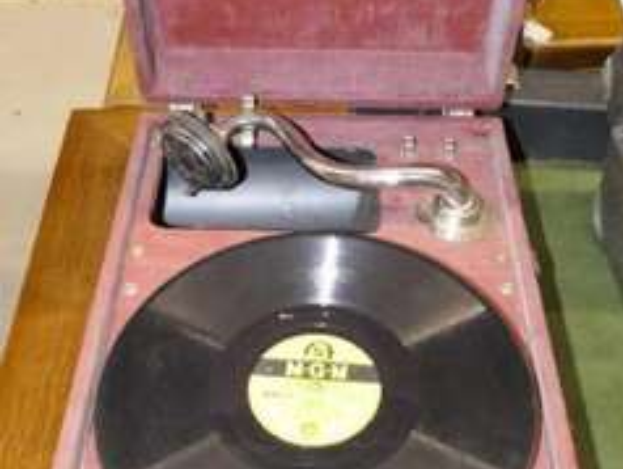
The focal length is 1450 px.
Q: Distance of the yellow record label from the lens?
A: 863 mm.
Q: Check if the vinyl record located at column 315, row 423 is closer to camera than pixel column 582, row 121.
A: Yes.
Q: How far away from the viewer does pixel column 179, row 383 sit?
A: 863 mm.
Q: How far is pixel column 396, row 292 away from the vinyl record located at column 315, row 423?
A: 117 mm.
